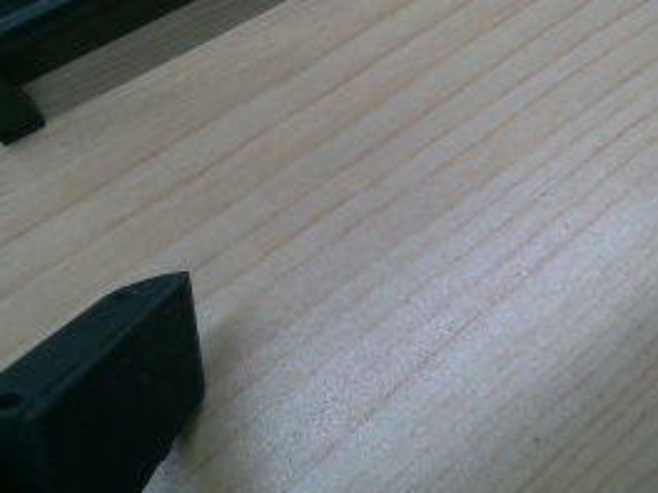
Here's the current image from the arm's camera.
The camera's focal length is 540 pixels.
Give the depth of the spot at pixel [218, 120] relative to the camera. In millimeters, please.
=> Around 161 mm.
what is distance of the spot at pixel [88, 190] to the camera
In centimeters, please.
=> The camera is 15.6 cm from the spot at pixel [88, 190].
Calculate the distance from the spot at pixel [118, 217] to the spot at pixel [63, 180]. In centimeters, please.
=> Close to 2.3 cm.
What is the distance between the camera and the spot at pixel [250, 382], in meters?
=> 0.126 m.
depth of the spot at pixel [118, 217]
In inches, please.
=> That's 5.9 in.
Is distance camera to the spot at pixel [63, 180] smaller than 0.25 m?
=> Yes.
